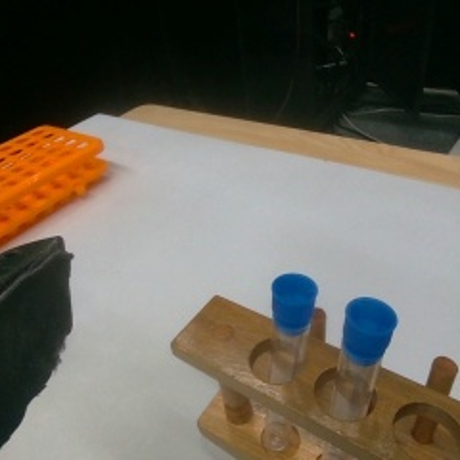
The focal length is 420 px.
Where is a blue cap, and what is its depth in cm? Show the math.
Pixel: (294, 284)
Edges: (295, 275), (295, 334)
Apparent size = 334 - 275 = 59 px
Real size ≈ 2.1 cm
Distance from the camera = focal length * real size / apparent size = 420 * 2.1 / 59 = 14.9 cm
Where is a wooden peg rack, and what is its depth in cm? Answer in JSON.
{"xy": [219, 344], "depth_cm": 18.0}
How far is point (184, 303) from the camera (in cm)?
31.8
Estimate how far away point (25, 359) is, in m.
0.072
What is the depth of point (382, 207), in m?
0.378
